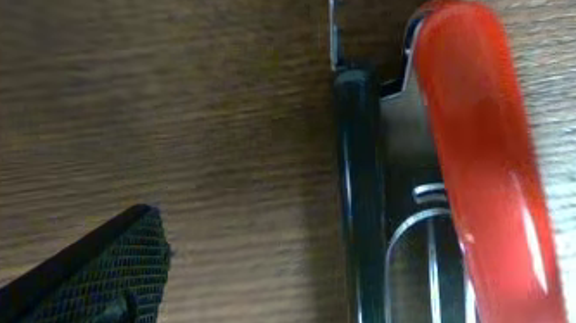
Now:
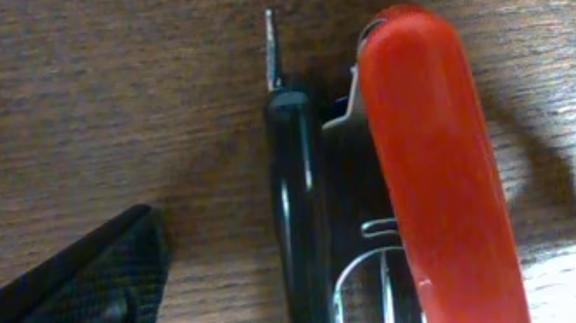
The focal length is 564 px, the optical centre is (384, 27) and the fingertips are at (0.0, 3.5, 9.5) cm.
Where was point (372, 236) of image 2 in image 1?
[422, 201]
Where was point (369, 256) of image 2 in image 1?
[418, 219]
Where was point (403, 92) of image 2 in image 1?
[454, 72]
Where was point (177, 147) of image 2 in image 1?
[236, 124]
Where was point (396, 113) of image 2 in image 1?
[448, 90]
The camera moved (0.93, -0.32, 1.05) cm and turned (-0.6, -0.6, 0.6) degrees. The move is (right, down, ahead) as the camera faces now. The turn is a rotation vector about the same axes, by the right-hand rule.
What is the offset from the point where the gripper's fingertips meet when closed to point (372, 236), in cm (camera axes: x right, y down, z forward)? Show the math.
Match in image 1: (422, 201)
Lens distortion: small
With the camera's turn undone = (422, 201) rotated by (0.6, 0.6, -0.6) degrees = (430, 194)
Disparity in x = 430 - 372 = 58 px
Pixels from centre = 430 - 384 = 46 px
Depth = (focal length * move right - pixels from centre * move ahead) / disparity = (564 * 0.93 - 46 * 1.05) / 58 = (524.52 - 48.3) / 58 = 476.22 / 58 = 8.2 cm
Right of the camera = (x - centre x) * depth / focal length = (372 - 384) * 8.2 / 564 = -0.2 cm
Down from the camera = (y - centre y) * depth / focal length = (236 - 27) * 8.2 / 564 = 3.0 cm
From the fingertips = (right, down, depth) - fingertips = (-0.2, 3.0, 8.2) - (0.0, 3.5, 9.5) = (-0.2, -0.5, -1.3) cm
Between the fingers? yes
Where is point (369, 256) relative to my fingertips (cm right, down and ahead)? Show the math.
Match in image 1: (418, 219)
Lens distortion: small
With the camera's turn undone = (418, 219) rotated by (0.6, 0.6, -0.6) degrees = (426, 212)
Disparity in x = 426 - 369 = 57 px
Pixels from centre = 426 - 384 = 42 px
Depth = (focal length * move right - pixels from centre * move ahead) / disparity = (564 * 0.93 - 42 * 1.05) / 57 = (524.52 - 44.1) / 57 = 480.42 / 57 = 8.4 cm
Right of the camera = (x - centre x) * depth / focal length = (369 - 384) * 8.4 / 564 = -0.2 cm
Down from the camera = (y - centre y) * depth / focal length = (256 - 27) * 8.4 / 564 = 3.4 cm
From the fingertips = (right, down, depth) - fingertips = (-0.2, 3.4, 8.4) - (0.0, 3.5, 9.5) = (-0.2, -0.1, -1.1) cm
Between the fingers? yes
